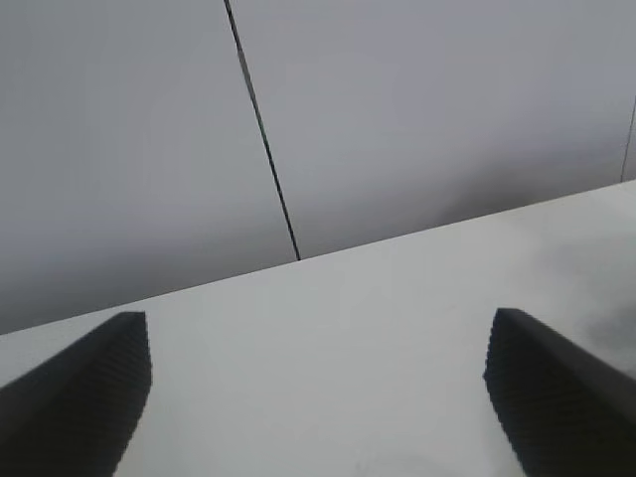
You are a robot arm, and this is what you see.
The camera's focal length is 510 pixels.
(1) In this picture, how far from the camera is point (397, 333)? (Unit: centimetres) Answer in a sentence.
Solution: It's roughly 43.5 centimetres from the lens.
(2) Along the viewing direction, how far away is point (425, 401)? (Unit: centimetres) Tell me briefly.
Solution: Estimated at 37.8 centimetres.
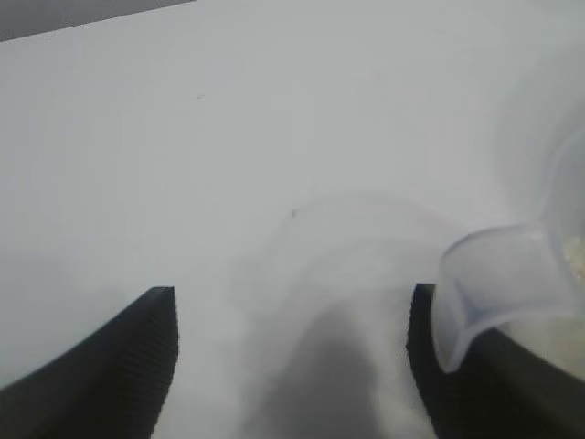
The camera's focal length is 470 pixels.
(3) In this picture, how far from the camera is point (327, 217)? (Unit: centimetres) Answer in a sentence.
Solution: It's roughly 20.7 centimetres from the lens.
(4) Along the viewing direction, how far away is point (424, 63)? (Unit: centimetres) Tell me briefly.
Solution: Estimated at 26.8 centimetres.
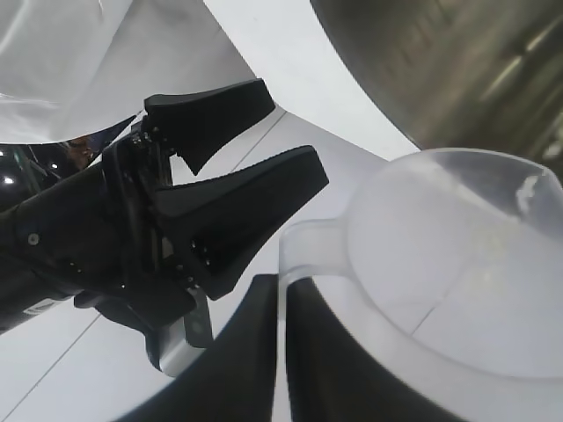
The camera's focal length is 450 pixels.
(5) In this picture, how far from the camera is point (278, 205)? (Unit: centimetres) Answer in a sentence.
Solution: It's roughly 18.8 centimetres from the lens.
(6) Along the viewing direction, how far away is point (232, 374)? (Unit: centimetres) Tell me briefly.
Solution: Estimated at 7.5 centimetres.
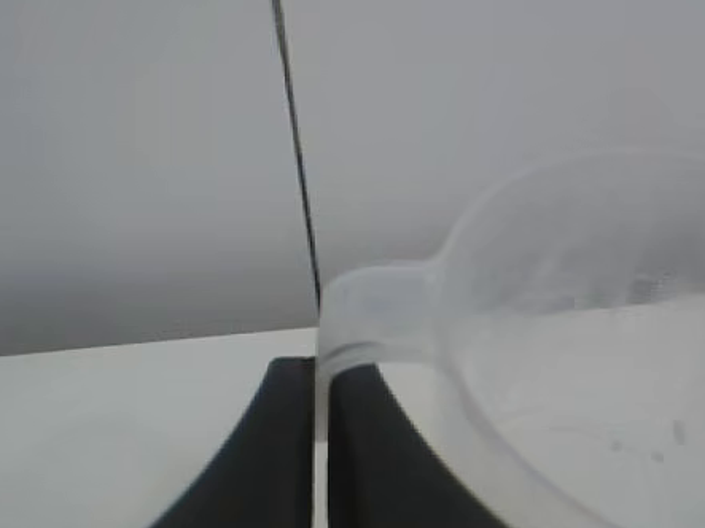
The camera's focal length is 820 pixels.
(7) In this picture, how far from the camera is point (218, 501)? (Unit: centimetres) Answer in a sentence.
Solution: It's roughly 8.3 centimetres from the lens.
(8) Along the viewing direction, how far away is point (159, 323)? (Unit: centimetres) Tell me briefly.
Solution: Estimated at 57.2 centimetres.
